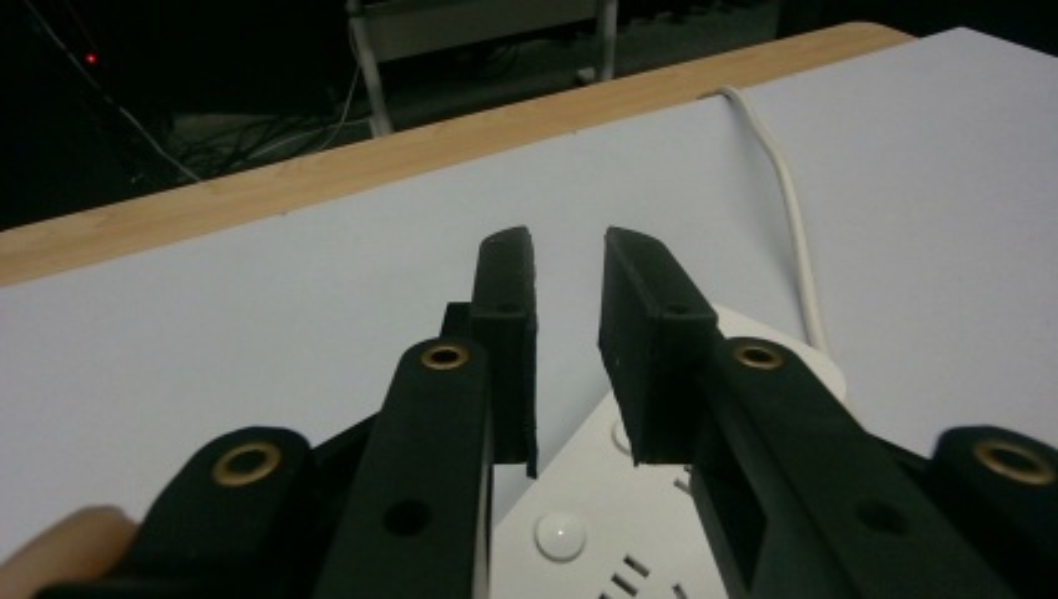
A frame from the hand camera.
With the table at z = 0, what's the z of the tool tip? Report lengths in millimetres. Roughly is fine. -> I'd estimate 115 mm.
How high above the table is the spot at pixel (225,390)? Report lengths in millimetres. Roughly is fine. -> Its height is 0 mm.
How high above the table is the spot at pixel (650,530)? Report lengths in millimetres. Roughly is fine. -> Its height is 32 mm.
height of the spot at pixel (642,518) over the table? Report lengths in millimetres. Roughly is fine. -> Its height is 32 mm.
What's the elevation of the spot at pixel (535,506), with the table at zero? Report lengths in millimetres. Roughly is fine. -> It's 31 mm up.
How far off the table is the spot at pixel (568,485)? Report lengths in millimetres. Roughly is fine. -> It's 31 mm up.
